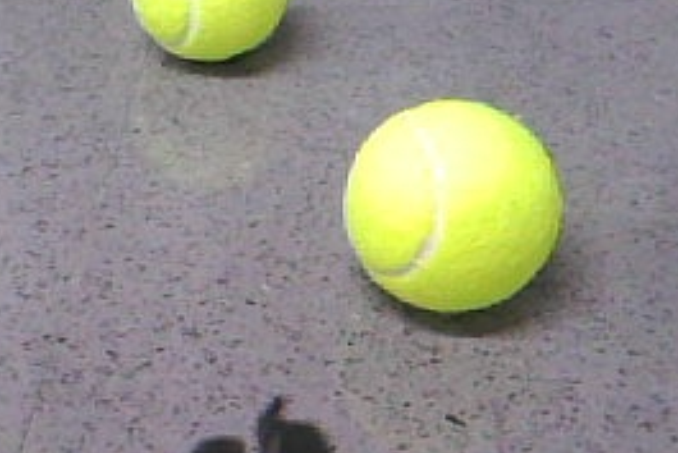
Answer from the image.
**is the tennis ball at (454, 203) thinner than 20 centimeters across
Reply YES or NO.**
YES

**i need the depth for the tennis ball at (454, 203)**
36.8 centimeters

